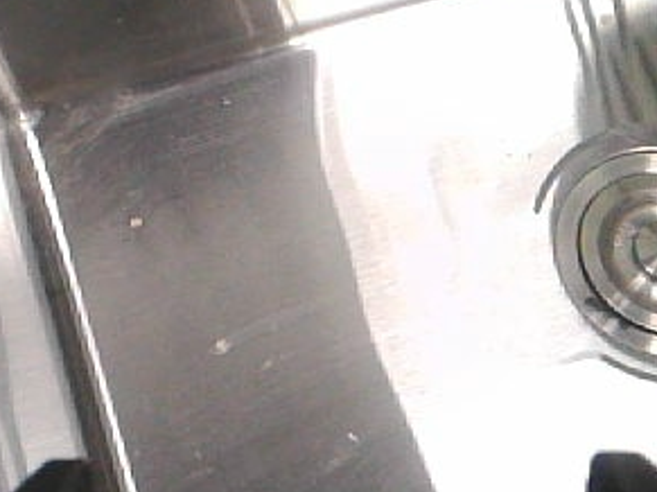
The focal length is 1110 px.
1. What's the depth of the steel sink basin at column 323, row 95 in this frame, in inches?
Looks like 21.1 in.
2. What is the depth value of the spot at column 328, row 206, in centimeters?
About 48.8 cm.
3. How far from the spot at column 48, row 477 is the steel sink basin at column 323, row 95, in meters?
I get 0.440 m.
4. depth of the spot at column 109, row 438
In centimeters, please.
The camera is 30.9 cm from the spot at column 109, row 438.
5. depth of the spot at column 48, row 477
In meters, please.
Close to 0.108 m.
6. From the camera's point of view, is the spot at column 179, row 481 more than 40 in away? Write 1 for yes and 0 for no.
0
